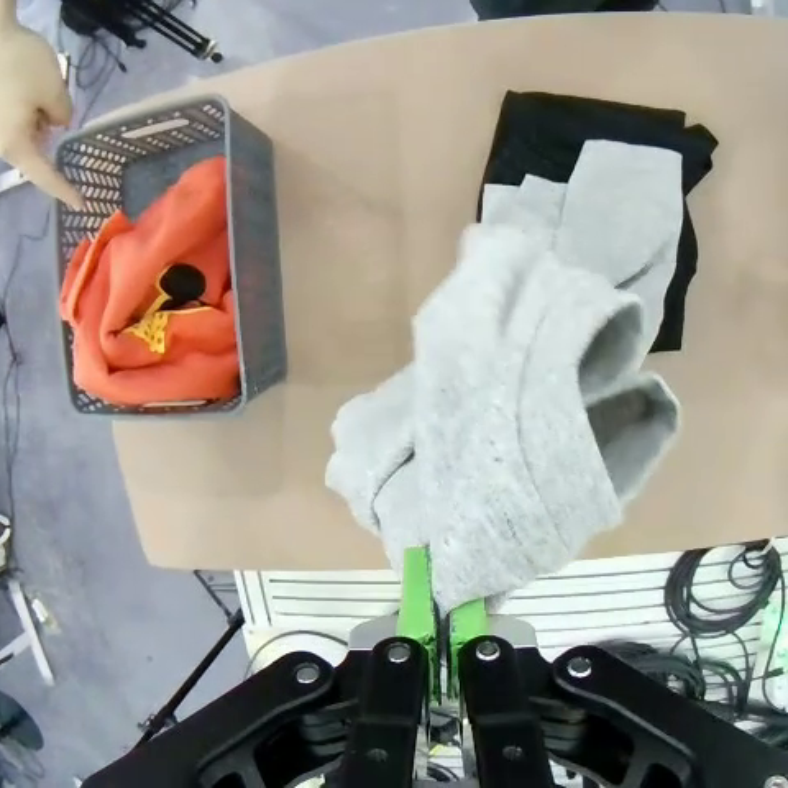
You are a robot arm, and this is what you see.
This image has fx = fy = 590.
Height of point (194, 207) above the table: 97 millimeters
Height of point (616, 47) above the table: 0 millimeters
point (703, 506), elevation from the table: 0 millimeters
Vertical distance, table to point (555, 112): 22 millimeters
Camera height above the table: 608 millimeters
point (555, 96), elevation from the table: 17 millimeters
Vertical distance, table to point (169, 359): 113 millimeters
